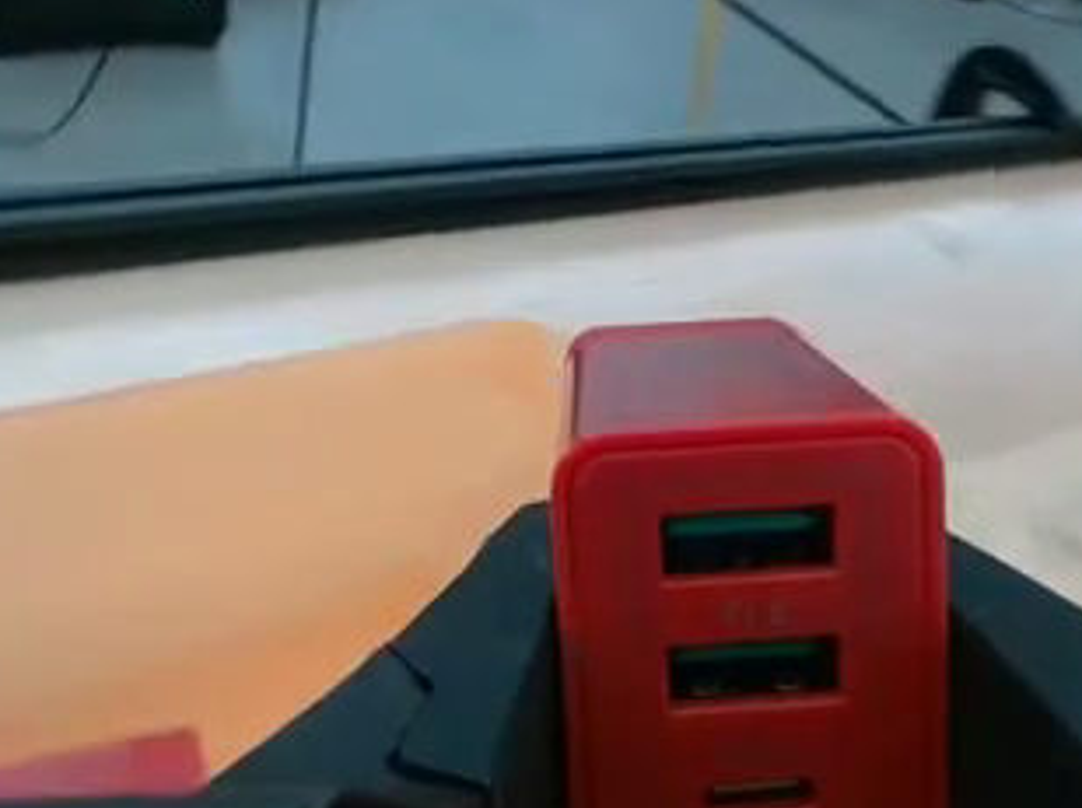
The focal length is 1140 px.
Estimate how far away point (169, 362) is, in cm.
31.0
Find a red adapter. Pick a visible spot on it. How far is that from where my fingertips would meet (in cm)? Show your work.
Where the fingertips would meet: pixel (716, 546), depth ≈ 11.0 cm
Red adapter: pixel (744, 624), depth ≈ 8.0 cm
Forward = object depth − fingertip depth = 8.0 − 11.0 = -3.0 cm
Right of the fingertips ≈ -0.1 cm
Down from the fingertips ≈ 0.0 cm
Total distance = √(forward² + right² + down²) = √((-3.0)² + (-0.1)² + 0.0²) = 3.0 cm
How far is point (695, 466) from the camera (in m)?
0.08
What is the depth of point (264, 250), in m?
0.36
